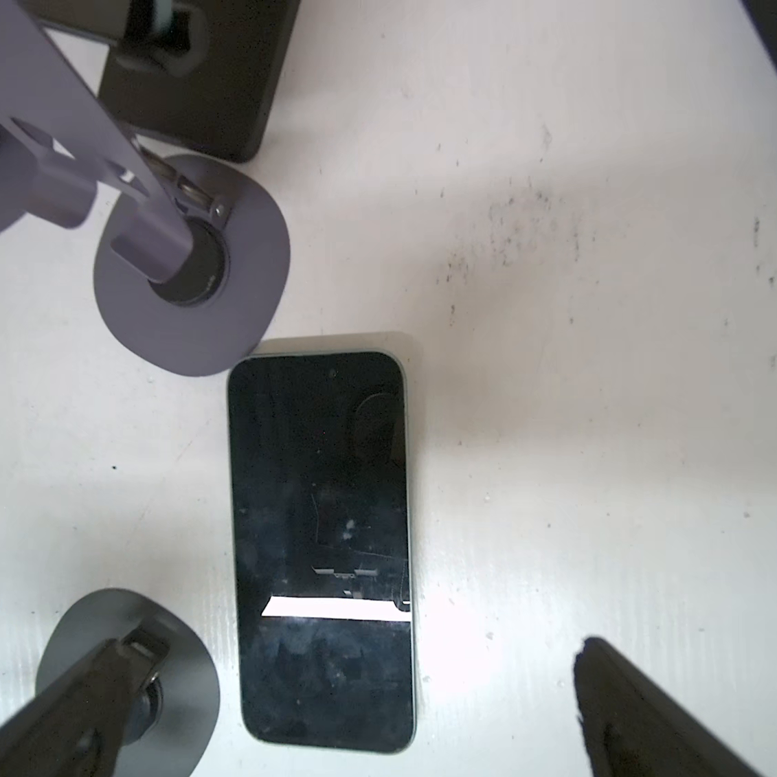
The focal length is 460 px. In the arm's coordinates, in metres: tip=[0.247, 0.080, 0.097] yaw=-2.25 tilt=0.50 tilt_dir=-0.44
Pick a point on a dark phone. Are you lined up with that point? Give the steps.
Dark phone: pixel (323, 550)
Where the gripper would land: (377, 541)
Gap right in the picture ≈ -0.022 m
Gap up in the picture ≈ -0.005 m
Picture right, in the arm's axes = (cos(yaw), sin(yaw)) = (cos(-2.25), sin(-2.25)) = (-0.628, -0.778)
Picture up, in the arm's axes = (-sin(yaw), cos(yaw)) = (0.778, -0.628)
Move = gap right · picture right + gap up · picture up = -0.022 · (-0.628, -0.778) + (-0.005) · (0.778, -0.628) = (0.010, 0.020) m
Target = tip + move = (0.247, 0.080) + (0.010, 0.020) = (0.257, 0.100) m
Length of the move = √(0.010² + 0.020²) = 0.022 m
Lined up (within 0.02 m)? 0.022 ≥ 0.02, so no
